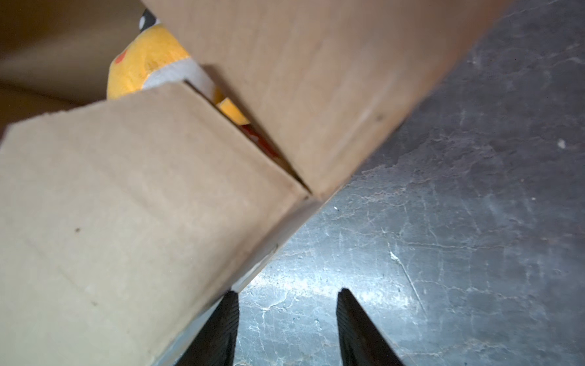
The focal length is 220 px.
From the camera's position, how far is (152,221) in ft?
0.215

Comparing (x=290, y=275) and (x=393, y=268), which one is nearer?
(x=393, y=268)

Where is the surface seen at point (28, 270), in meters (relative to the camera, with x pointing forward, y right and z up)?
(0.062, -0.077, -0.024)

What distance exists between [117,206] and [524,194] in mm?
250

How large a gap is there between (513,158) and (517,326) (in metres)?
0.120

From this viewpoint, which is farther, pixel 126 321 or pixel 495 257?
pixel 495 257

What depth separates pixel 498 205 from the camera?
0.582ft

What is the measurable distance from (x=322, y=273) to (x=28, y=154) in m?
0.209

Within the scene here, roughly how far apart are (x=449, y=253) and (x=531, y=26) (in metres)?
0.170

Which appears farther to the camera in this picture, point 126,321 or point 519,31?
point 519,31

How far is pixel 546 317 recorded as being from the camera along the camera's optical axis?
0.566ft

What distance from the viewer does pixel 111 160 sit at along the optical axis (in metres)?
0.062

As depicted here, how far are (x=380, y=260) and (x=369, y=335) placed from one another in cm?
14.7

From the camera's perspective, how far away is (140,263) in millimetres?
65

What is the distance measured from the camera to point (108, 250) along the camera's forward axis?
63 mm

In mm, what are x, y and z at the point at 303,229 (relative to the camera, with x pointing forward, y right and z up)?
(221, 11, -43)

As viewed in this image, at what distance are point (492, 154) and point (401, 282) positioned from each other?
120mm

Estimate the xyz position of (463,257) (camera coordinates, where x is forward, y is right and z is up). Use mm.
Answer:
(185, 138, -56)

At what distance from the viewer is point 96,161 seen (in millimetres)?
62

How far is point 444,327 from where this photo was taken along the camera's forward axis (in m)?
0.191

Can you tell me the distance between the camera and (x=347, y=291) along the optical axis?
3.52 inches
